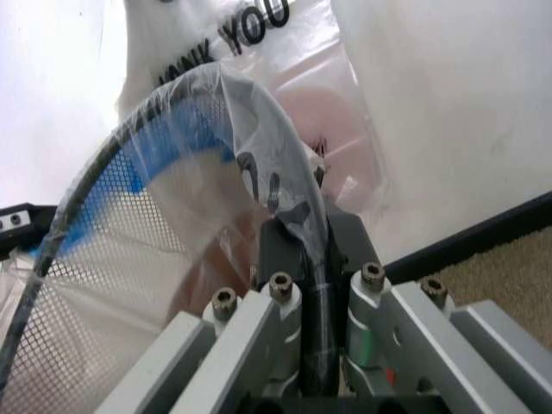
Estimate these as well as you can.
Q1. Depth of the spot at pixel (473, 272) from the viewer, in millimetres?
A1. 477 millimetres.

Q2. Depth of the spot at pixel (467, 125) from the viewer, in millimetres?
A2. 389 millimetres.

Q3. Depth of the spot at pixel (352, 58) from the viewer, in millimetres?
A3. 364 millimetres.

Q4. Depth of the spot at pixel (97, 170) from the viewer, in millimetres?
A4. 199 millimetres.

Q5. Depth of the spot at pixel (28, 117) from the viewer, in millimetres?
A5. 440 millimetres.

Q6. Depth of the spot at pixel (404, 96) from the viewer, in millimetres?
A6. 379 millimetres.

